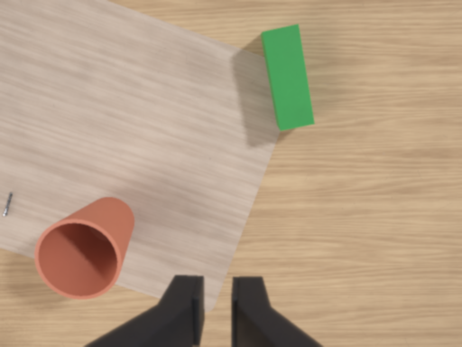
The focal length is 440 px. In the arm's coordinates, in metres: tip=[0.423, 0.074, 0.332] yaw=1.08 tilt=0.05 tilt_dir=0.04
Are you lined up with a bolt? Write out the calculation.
Bolt: pixel (7, 204)
Going straight down, the gripper lands at: (231, 150)
Gap right in the picture ≈ -0.215 m
Gap up in the picture ≈ -0.054 m
Picture right, in the arm's axes = (cos(yaw), sin(yaw)) = (cos(1.08), sin(1.08)) = (0.471, 0.882)
Picture up, in the arm's axes = (-sin(yaw), cos(yaw)) = (-0.882, 0.471)
Move = gap right × picture right + gap up × picture up = -0.215 × (0.471, 0.882) + (-0.054) × (-0.882, 0.471) = (-0.054, -0.215) m
New position = tip + move = (0.423, 0.074) + (-0.054, -0.215) = (0.369, -0.141) m
Length of the move = √((-0.054)² + (-0.215)²) = 0.222 m
Lined up (within 0.02 m)? 0.222 ≥ 0.02, so no
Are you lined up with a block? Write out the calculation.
Block: pixel (287, 77)
Going straight down, the gripper lands at: (231, 150)
Gap right in the picture ≈ 0.046 m
Gap up in the picture ≈ 0.067 m
Picture right, in the arm's axes = (cos(yaw), sin(yaw)) = (cos(1.08), sin(1.08)) = (0.471, 0.882)
Picture up, in the arm's axes = (-sin(yaw), cos(yaw)) = (-0.882, 0.471)
Move = gap right × picture right + gap up × picture up = 0.046 × (0.471, 0.882) + 0.067 × (-0.882, 0.471) = (-0.037, 0.072) m
New position = tip + move = (0.423, 0.074) + (-0.037, 0.072) = (0.386, 0.146) m
Length of the move = √((-0.037)² + 0.072²) = 0.081 m
Lined up (within 0.02 m)? 0.081 ≥ 0.02, so no
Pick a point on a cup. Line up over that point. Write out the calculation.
Cup: pixel (86, 249)
Going straight down, the gripper lands at: (231, 150)
Gap right in the picture ≈ -0.133 m
Gap up in the picture ≈ -0.088 m
Picture right, in the arm's axes = (cos(yaw), sin(yaw)) = (cos(1.08), sin(1.08)) = (0.471, 0.882)
Picture up, in the arm's axes = (-sin(yaw), cos(yaw)) = (-0.882, 0.471)
Move = gap right × picture right + gap up × picture up = -0.133 × (0.471, 0.882) + (-0.088) × (-0.882, 0.471) = (0.015, -0.159) m
New position = tip + move = (0.423, 0.074) + (0.015, -0.159) = (0.438, -0.085) m
Length of the move = √(0.015² + (-0.159)²) = 0.160 m
Lined up before moving (within 0.02 m)? 0.160 ≥ 0.02, so no
